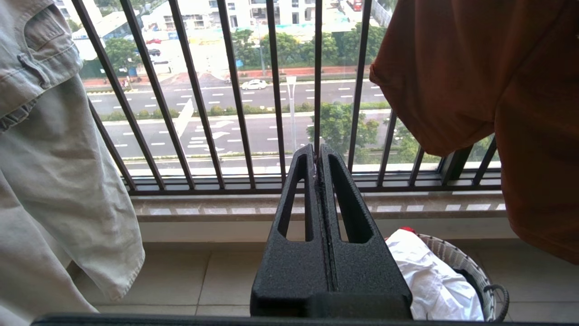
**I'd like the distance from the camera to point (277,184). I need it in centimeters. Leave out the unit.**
109.5

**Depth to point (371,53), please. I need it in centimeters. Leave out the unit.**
78.6

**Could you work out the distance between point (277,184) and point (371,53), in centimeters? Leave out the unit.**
54.8

